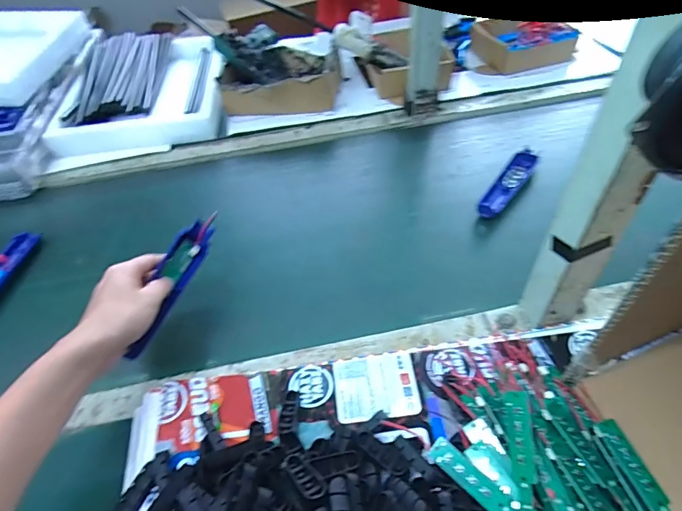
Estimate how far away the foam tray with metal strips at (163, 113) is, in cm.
87.1
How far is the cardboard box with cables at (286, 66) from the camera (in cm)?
84.6
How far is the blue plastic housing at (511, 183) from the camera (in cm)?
63.7
